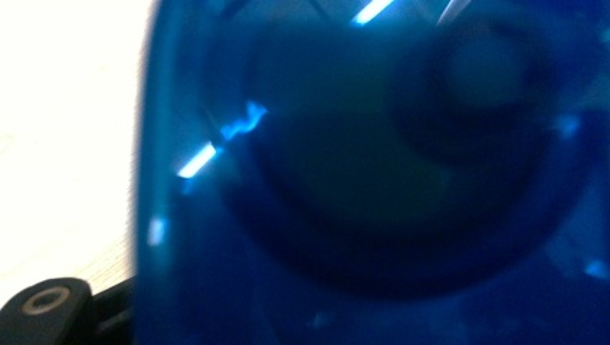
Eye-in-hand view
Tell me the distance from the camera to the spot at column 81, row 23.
20.4 centimetres
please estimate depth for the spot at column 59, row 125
19.5 centimetres
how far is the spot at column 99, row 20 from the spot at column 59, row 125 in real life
7.4 centimetres
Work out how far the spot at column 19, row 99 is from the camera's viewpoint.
19.9 centimetres
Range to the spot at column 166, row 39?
20.1 centimetres
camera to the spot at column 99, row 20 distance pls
20.4 centimetres
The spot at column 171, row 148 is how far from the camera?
19.2 centimetres
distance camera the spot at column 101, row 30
20.3 centimetres
